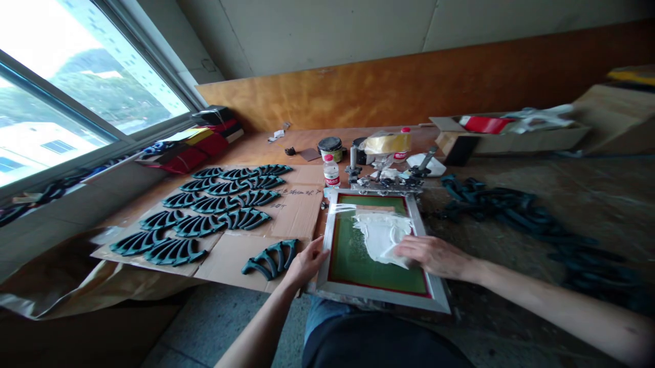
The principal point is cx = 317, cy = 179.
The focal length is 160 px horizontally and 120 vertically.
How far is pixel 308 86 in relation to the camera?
3.333ft

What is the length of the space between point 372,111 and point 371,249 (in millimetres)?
1157

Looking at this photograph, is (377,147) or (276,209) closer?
(377,147)

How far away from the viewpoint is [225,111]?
1.259 m

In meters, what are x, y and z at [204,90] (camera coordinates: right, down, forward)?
(-0.855, -0.899, 1.189)

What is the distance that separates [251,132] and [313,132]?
0.607 meters

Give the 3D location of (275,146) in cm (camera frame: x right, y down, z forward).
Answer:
(-30.6, -32.8, 118.0)

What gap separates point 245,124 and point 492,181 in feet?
5.581

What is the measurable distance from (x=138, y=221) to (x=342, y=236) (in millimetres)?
946

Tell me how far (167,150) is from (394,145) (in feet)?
3.998

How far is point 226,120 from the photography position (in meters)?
1.283

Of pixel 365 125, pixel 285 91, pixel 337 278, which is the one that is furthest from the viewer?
pixel 365 125

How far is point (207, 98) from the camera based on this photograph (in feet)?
4.095

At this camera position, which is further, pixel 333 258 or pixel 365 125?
pixel 365 125

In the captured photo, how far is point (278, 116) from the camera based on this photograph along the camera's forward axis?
1.273 m

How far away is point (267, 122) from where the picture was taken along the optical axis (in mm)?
1348

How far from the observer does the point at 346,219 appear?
0.484 metres

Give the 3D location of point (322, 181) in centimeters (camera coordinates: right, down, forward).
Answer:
(2.8, 1.3, 77.1)

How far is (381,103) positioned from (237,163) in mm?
1098

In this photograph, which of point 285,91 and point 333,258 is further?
point 285,91

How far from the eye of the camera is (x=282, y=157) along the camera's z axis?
1.027 meters

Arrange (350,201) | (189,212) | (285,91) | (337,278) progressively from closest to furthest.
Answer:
(337,278)
(350,201)
(189,212)
(285,91)

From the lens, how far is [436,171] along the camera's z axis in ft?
2.135
